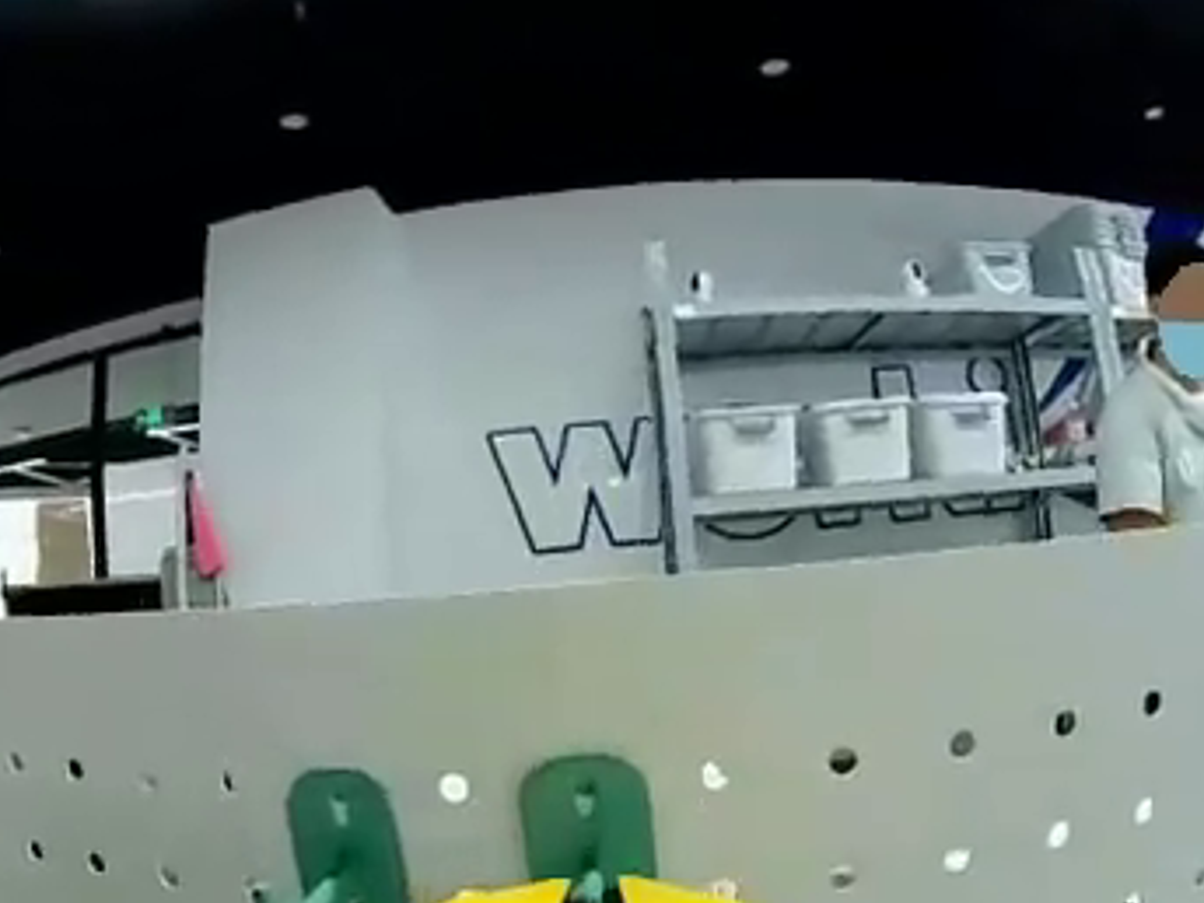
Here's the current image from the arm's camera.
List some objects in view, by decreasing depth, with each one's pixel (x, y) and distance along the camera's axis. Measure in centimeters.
1. large black monitor: [117, 593]; 283.4 cm
2. grey metal shelf: [848, 323]; 228.8 cm
3. white storage bin: [974, 267]; 217.0 cm
4. white storage bin: [852, 442]; 205.7 cm
5. white storage bin: [950, 435]; 205.5 cm
6. white storage bin: [736, 449]; 203.4 cm

